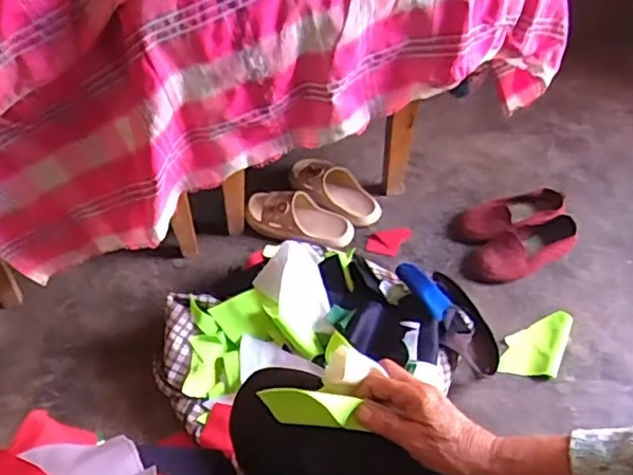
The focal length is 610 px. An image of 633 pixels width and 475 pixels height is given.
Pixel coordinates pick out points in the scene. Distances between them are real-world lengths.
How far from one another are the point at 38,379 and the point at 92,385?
9.2 centimetres

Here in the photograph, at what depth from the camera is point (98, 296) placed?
1115 millimetres

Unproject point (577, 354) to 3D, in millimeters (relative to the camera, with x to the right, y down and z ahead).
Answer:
(442, 201, 1054)

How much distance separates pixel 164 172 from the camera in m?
0.882

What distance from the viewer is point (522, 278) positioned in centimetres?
115.5

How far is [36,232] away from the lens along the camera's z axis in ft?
3.206

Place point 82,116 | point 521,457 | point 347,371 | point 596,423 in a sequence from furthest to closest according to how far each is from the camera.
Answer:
point 596,423
point 82,116
point 347,371
point 521,457

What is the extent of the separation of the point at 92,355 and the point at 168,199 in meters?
0.356

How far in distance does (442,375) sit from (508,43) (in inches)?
20.37

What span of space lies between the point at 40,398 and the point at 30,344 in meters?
0.109

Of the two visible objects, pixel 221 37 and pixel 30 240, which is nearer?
pixel 221 37

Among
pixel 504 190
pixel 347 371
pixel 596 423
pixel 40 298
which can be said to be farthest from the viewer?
pixel 504 190

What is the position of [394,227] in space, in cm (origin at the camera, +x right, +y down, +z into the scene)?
(15.5, -1.7, 124.2)

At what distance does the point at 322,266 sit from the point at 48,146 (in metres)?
0.478

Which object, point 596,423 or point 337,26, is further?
point 596,423

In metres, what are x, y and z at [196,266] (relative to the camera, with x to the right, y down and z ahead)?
(-0.235, 0.056, 1.172)

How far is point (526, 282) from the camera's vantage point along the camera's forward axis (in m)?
1.151

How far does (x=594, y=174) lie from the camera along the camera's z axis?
4.505ft

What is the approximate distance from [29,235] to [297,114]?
0.487m

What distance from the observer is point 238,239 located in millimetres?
1217

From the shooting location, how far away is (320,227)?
1.201m

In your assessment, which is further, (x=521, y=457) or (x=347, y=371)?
(x=347, y=371)

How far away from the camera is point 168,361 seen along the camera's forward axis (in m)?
0.950
